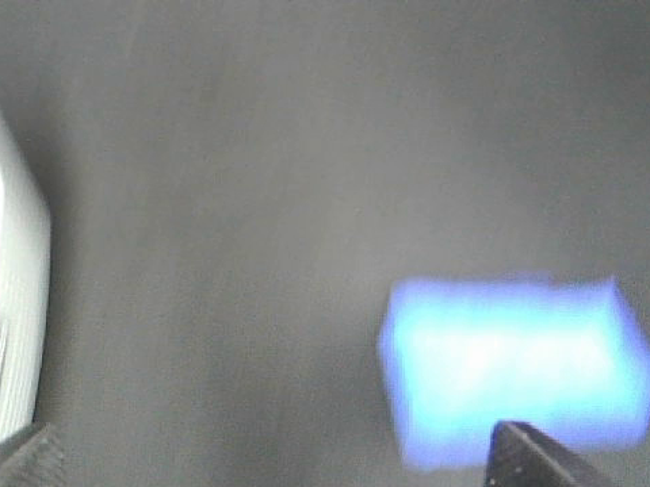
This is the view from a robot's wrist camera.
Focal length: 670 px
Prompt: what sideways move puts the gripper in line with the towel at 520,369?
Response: From here, 19.2 cm to the right.

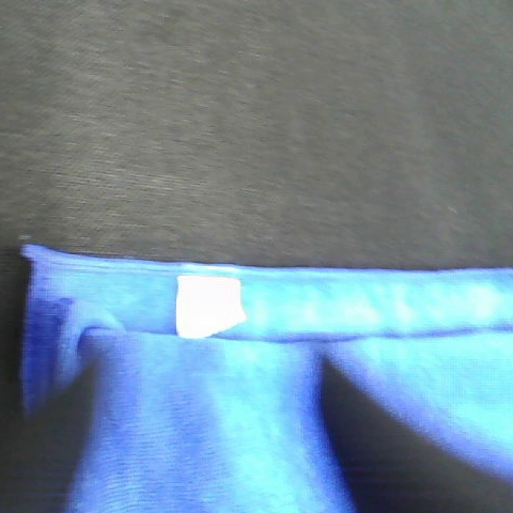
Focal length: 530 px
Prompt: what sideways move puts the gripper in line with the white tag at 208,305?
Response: From here, 0.2 cm to the right.

